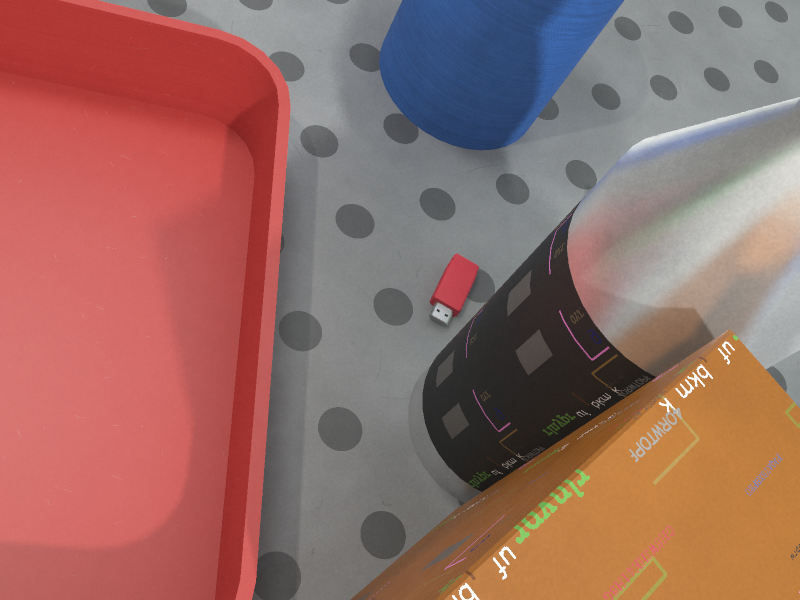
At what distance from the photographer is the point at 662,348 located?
0.695ft

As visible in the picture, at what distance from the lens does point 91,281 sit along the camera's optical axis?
1.012ft

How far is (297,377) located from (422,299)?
0.063m

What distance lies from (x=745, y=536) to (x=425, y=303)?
20.0cm

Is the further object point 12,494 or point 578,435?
point 12,494

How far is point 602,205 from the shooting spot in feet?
0.712

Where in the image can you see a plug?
(452, 289)

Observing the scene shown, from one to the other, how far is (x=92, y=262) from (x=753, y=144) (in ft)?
0.721

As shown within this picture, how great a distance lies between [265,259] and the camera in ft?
0.941

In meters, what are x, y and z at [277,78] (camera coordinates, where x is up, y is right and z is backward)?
(0.079, -0.044, -0.320)

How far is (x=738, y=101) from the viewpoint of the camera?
1.576ft

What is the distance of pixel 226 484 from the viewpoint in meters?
0.290

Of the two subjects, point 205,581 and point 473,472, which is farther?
point 473,472

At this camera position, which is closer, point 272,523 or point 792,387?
point 272,523

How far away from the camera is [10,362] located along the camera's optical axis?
0.287 meters

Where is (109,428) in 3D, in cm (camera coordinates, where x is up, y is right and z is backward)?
(-4.1, -9.3, -28.8)

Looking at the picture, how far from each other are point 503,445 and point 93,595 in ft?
0.428

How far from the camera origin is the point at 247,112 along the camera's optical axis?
344 mm
